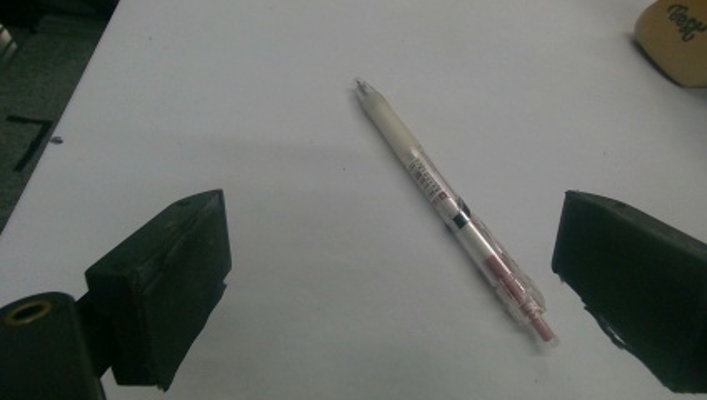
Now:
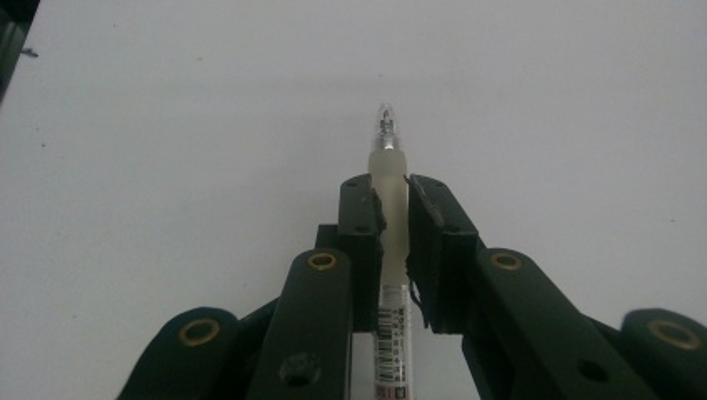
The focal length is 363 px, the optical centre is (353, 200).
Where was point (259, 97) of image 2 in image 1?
[316, 41]
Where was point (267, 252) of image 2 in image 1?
[327, 129]
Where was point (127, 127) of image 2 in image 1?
[216, 40]
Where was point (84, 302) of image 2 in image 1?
[187, 138]
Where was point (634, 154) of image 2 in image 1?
[577, 117]
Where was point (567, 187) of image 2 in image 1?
[534, 128]
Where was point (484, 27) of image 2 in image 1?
[474, 30]
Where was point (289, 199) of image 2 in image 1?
[341, 102]
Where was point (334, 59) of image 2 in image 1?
[369, 29]
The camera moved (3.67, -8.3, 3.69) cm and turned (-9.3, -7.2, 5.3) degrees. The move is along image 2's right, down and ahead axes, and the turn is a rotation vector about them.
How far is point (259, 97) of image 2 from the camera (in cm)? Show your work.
Same point in image 1: (316, 41)
Lens distortion: small
With the camera's turn undone = (316, 41) rotated by (9.3, 7.2, -5.3) degrees = (342, -31)
Shift in y = -31 − 97 = -128 px
Pixels from centre = -31 − 200 = -231 px
Depth = (focal length × move down − pixels from centre × move ahead) ÷ shift = (363 × (-8.3) − (-231) × 3.69) ÷ (-128) = (-3012.9 − (-852.39)) ÷ (-128) = -2160.51 ÷ (-128) = 16.9 cm
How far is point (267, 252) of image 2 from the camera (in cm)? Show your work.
Same point in image 1: (327, 129)
Lens distortion: small
With the camera's turn undone = (327, 129) rotated by (9.3, 7.2, -5.3) degrees = (363, 66)
Shift in y = 66 − 252 = -186 px
Pixels from centre = 66 − 200 = -134 px
Depth = (focal length × move down − pixels from centre × move ahead) ÷ shift = (363 × (-8.3) − (-134) × 3.69) ÷ (-186) = (-3012.9 − (-494.46)) ÷ (-186) = -2518.44 ÷ (-186) = 13.5 cm
